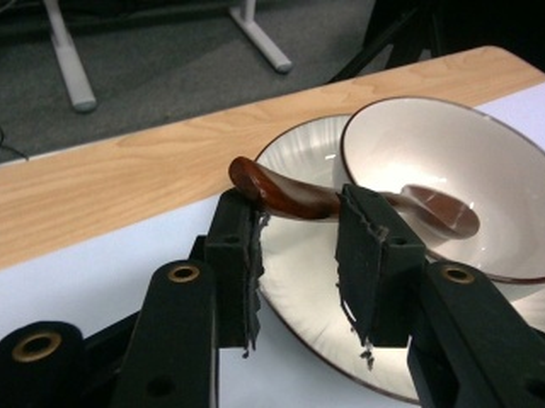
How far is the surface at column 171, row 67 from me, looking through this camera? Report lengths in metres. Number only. 1.405
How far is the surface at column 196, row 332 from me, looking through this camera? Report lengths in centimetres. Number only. 5.6
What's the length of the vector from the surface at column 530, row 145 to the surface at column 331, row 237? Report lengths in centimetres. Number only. 11.6
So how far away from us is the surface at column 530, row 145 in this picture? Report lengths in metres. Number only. 0.198
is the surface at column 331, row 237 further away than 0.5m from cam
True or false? False
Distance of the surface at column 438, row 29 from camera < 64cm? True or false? False
